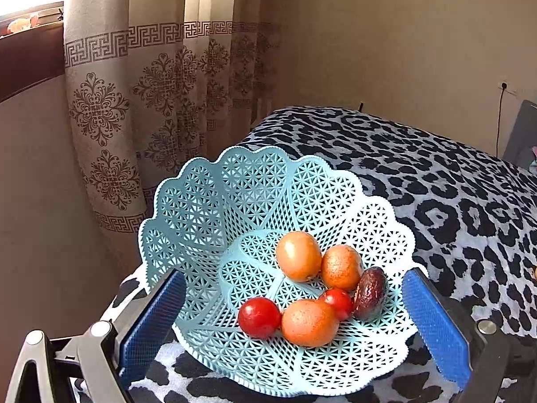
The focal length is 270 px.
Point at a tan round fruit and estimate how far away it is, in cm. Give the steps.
Pixel: (298, 253)
Edge pixels: (289, 232), (308, 280)
Apparent span = √((308 − 289)² + (280 − 232)²) = 52 px
Real span ≈ 4.1 cm
Distance from the camera = focal length × real span / apparent span = 270 × 4.1 / 52 = 21.3 cm
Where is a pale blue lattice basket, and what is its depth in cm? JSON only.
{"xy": [222, 217], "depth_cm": 23.7}
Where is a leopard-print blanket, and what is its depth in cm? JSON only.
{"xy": [484, 219], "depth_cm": 32.6}
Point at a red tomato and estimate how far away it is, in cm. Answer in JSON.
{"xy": [258, 315], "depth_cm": 16.7}
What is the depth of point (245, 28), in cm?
107.9
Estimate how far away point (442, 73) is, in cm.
138.4
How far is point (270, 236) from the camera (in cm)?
25.2
